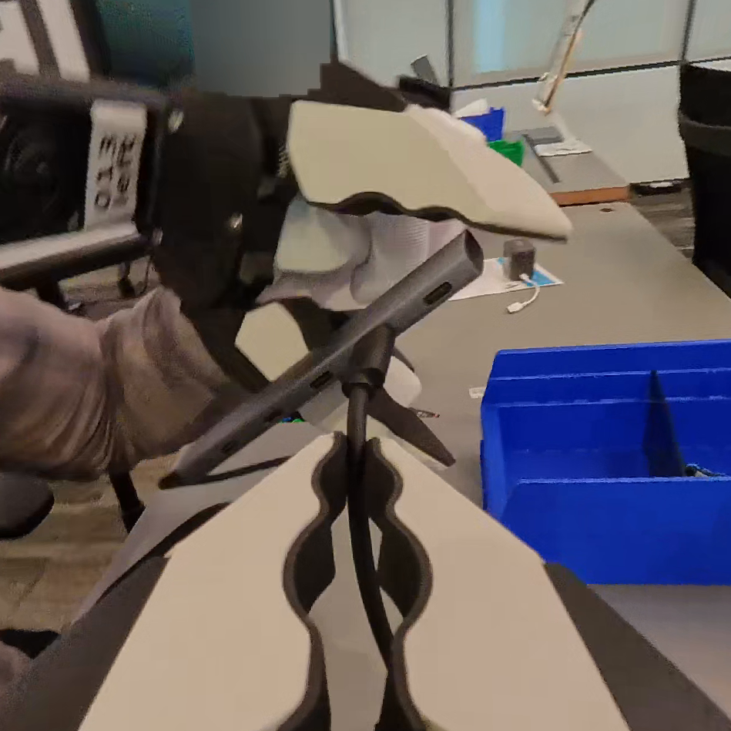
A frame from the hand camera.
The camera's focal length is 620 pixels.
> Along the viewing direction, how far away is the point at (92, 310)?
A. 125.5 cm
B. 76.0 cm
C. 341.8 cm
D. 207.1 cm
C
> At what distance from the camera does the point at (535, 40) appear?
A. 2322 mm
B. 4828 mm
B
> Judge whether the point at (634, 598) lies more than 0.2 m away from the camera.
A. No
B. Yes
B
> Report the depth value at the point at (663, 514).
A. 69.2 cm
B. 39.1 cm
B
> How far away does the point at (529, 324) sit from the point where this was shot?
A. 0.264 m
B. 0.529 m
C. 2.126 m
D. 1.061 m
D
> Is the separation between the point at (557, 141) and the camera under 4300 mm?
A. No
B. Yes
B
